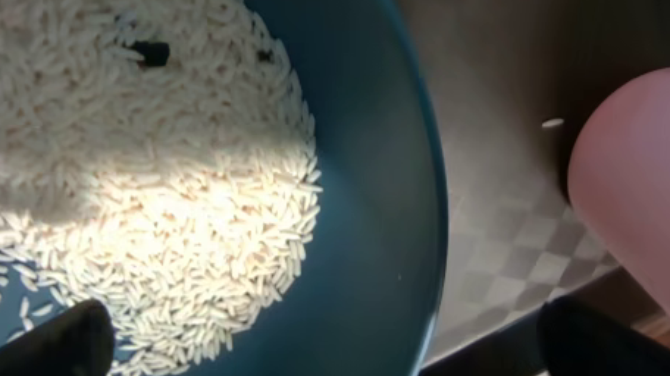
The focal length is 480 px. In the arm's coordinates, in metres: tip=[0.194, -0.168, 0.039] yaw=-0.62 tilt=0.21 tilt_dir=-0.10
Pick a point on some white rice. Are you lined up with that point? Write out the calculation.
White rice: pixel (121, 171)
Where the gripper would land: (300, 231)
Gap right in the image ≈ -0.045 m
Gap up in the image ≈ 0.018 m
Image right, in the arm's axes = (cos(yaw), sin(yaw)) = (cos(-0.62), sin(-0.62)) = (0.814, -0.581)
Image up, in the arm's axes = (-sin(yaw), cos(yaw)) = (0.581, 0.814)
Move = gap right × image right + gap up × image up = -0.045 × (0.814, -0.581) + 0.018 × (0.581, 0.814) = (-0.026, 0.041) m
New position = tip + move = (0.194, -0.168) + (-0.026, 0.041) = (0.168, -0.127) m
Distance to move = √((-0.026)² + 0.041²) = 0.049 m
Lined up (within 0.02 m)? 0.049 ≥ 0.02, so no
